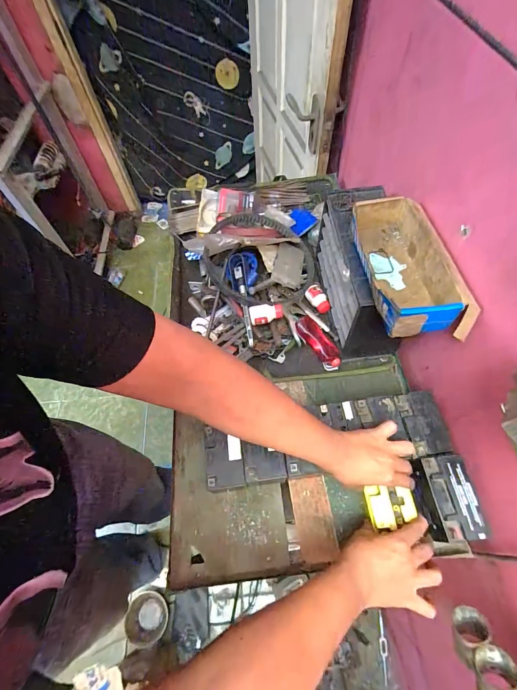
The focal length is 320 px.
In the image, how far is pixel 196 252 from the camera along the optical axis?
2.589 feet

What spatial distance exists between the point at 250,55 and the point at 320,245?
133.5cm

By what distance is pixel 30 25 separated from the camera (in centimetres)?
118.6

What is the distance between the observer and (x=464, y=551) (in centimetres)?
53.4

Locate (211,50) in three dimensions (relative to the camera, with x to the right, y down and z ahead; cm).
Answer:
(-25.3, -159.9, 176.0)

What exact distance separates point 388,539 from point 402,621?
76.8cm

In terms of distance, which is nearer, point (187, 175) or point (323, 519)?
point (323, 519)

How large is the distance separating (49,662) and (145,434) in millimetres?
982

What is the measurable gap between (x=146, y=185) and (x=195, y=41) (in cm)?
76.0

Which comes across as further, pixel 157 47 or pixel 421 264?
pixel 157 47

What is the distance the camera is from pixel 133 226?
202.7 centimetres

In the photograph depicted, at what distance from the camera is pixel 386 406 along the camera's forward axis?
1.859 ft

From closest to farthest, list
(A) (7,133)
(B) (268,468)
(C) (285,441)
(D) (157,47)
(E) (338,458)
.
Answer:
(C) (285,441), (E) (338,458), (B) (268,468), (A) (7,133), (D) (157,47)

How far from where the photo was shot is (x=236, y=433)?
40.5 cm

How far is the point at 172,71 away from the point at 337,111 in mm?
1419

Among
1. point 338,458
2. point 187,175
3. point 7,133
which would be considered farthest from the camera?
point 187,175

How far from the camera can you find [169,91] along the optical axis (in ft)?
6.02

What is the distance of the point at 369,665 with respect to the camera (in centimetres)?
105.2

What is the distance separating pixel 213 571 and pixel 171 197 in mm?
944

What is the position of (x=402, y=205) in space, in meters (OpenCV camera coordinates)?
(0.254, -0.247, 0.573)

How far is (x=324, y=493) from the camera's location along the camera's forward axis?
1.978 feet

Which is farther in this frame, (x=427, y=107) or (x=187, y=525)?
(x=427, y=107)

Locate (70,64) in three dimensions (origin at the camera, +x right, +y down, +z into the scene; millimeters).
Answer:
(-771, -1153, 1335)
